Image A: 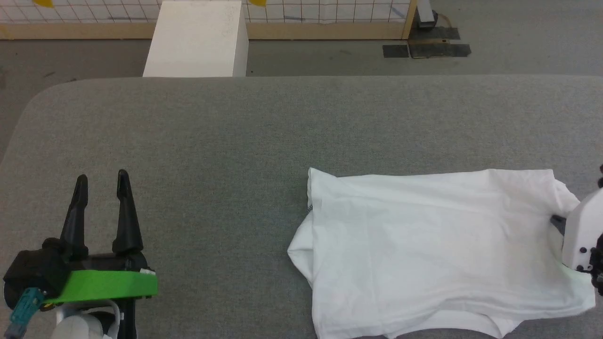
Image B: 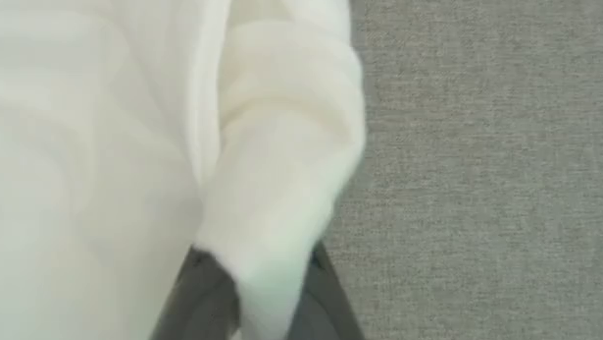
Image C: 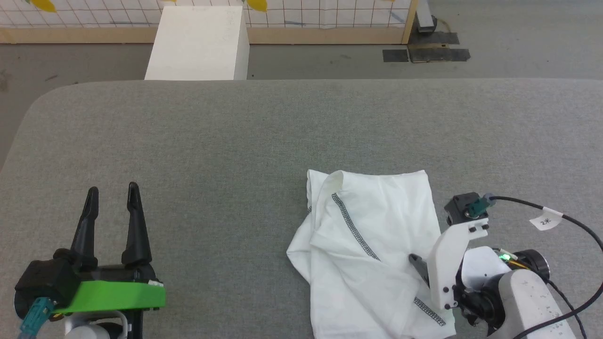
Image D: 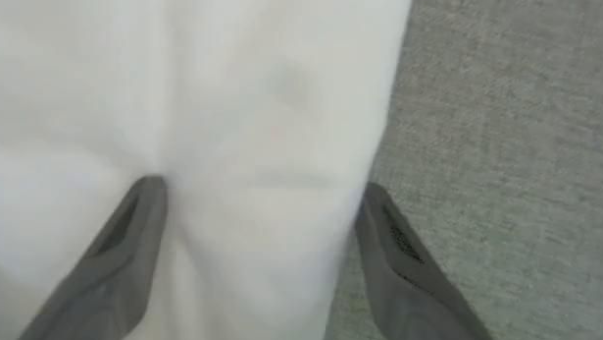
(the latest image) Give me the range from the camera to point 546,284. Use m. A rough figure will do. 0.11 m
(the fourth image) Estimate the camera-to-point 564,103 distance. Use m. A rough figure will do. 0.11 m
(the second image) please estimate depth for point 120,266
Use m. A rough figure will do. 0.16 m
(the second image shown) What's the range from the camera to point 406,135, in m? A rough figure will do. 0.16 m
